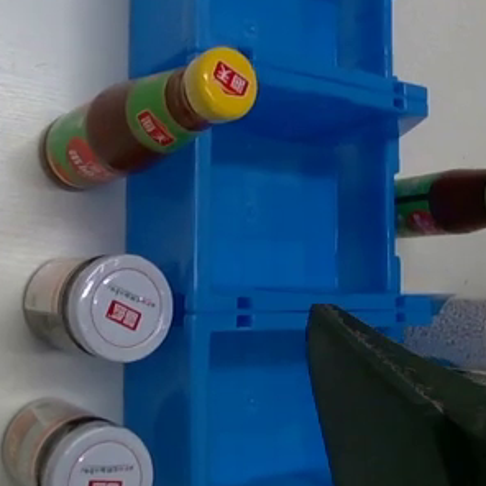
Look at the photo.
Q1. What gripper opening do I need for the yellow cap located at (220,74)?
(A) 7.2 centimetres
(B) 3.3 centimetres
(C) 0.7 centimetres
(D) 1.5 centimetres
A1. (B) 3.3 centimetres

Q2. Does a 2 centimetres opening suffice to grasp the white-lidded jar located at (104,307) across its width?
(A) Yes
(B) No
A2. (B) No

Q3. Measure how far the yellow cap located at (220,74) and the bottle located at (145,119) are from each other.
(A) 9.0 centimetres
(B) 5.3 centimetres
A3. (B) 5.3 centimetres

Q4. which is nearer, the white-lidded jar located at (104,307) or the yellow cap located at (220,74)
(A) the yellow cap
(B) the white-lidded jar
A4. (A) the yellow cap

